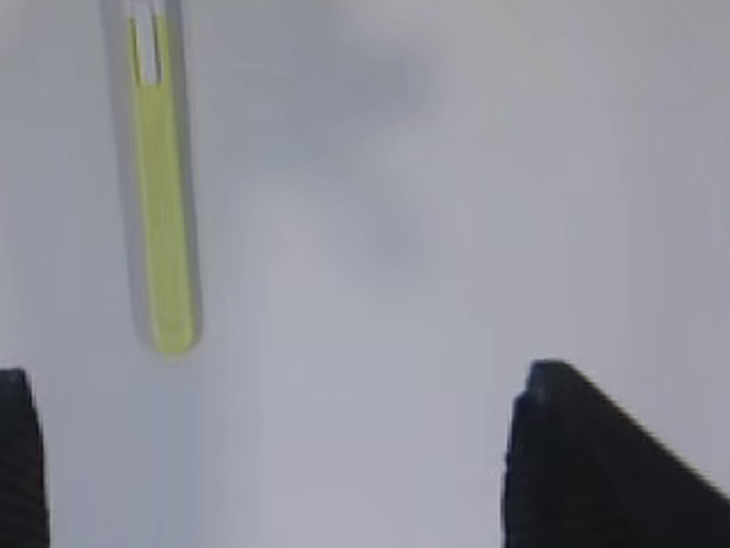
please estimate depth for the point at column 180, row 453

38.1cm

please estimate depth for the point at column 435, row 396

38.6cm

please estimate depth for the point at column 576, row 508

10.0cm

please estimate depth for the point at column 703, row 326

39.2cm

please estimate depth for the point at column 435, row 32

39.2cm

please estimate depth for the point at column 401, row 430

38.5cm

